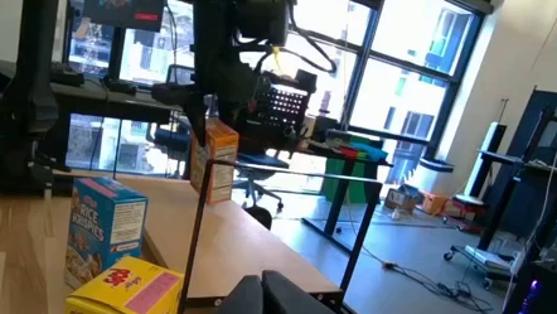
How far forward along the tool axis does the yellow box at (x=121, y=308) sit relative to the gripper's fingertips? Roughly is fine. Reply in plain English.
Along the tool axis, the yellow box at (x=121, y=308) sits beyond the tool tip by 4 inches.
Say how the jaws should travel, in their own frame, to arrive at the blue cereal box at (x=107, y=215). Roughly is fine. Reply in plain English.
Using the gripper's own axes, the move from the fingertips to the blue cereal box at (x=107, y=215) is 5 inches to the left, 3 inches down and 11 inches forward.
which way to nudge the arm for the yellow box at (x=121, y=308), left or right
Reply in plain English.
To grasp the yellow box at (x=121, y=308), the jaws have to slide left.
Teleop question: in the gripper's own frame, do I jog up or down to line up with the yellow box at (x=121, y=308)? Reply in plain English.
To aim directly at the yellow box at (x=121, y=308), the end effector must shift, in its own frame, down.
